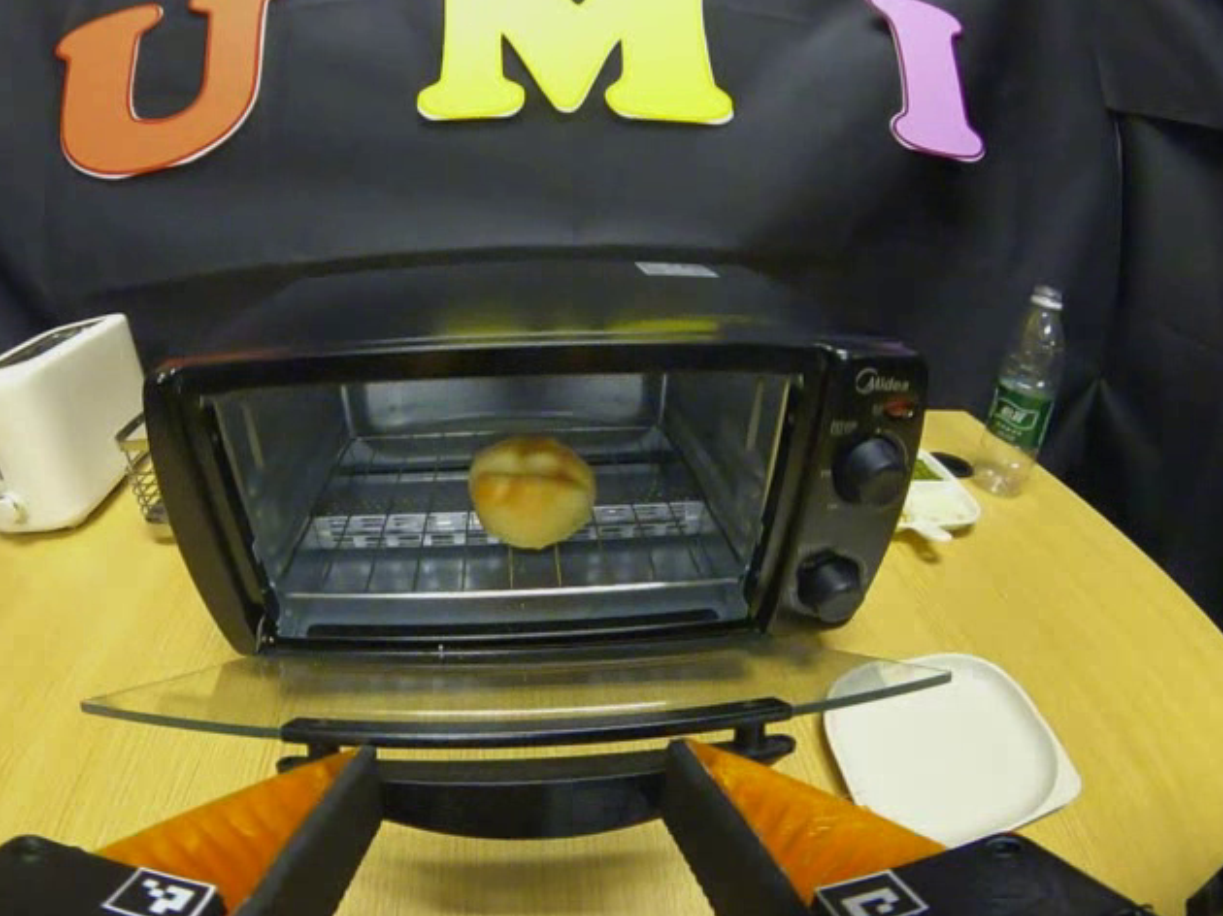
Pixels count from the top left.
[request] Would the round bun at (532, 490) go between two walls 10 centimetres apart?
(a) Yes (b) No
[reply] (a)
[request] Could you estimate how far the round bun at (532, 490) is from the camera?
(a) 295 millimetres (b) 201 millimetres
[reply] (a)
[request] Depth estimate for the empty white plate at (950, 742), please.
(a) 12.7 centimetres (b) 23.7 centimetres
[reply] (b)
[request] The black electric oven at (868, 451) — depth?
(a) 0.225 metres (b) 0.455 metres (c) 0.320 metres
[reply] (a)
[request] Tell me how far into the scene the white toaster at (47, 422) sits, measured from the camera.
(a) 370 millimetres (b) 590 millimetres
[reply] (a)
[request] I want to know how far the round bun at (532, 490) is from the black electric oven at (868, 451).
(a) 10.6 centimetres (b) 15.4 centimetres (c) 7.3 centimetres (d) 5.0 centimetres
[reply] (b)
